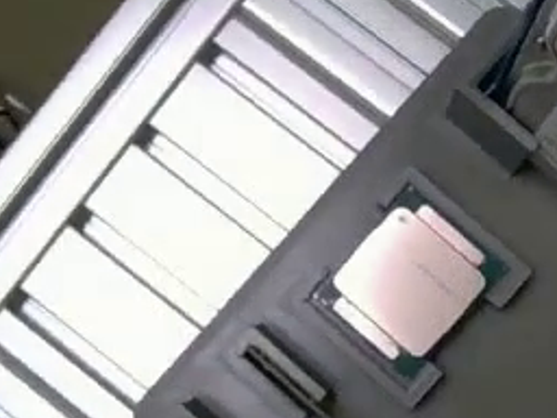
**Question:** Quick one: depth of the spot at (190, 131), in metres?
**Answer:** 0.334

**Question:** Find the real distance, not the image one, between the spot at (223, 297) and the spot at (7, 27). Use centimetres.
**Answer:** 109.3

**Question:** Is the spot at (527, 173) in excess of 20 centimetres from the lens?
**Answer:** Yes

